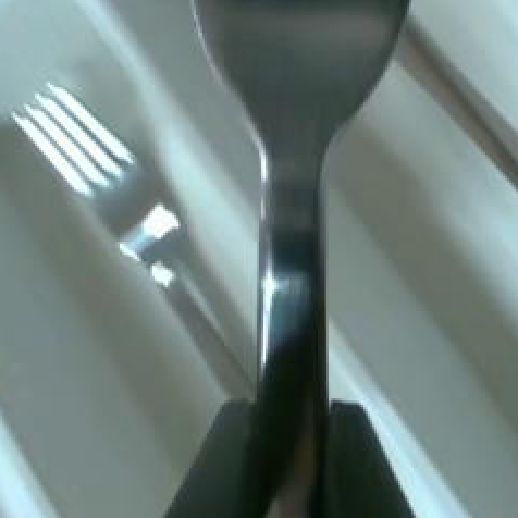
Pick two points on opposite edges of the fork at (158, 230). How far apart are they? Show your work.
Physical span ≈ 2.4 cm
Opposite edges: (127, 255), (179, 215)
Span in pixels = √((179 − 127)² + (255 − 215)²) = 66 px
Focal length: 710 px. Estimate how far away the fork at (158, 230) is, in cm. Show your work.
Depth = focal length × physical span ÷ span in pixels = 710 × 2.4 ÷ 66 = 25.8 cm
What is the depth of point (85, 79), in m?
0.254
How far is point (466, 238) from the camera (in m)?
0.211
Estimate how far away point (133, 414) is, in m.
0.243
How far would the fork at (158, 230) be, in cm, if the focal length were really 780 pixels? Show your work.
Depth = focal length × physical span ÷ span in pixels = 780 × 2.4 ÷ 66 = 28.4 cm
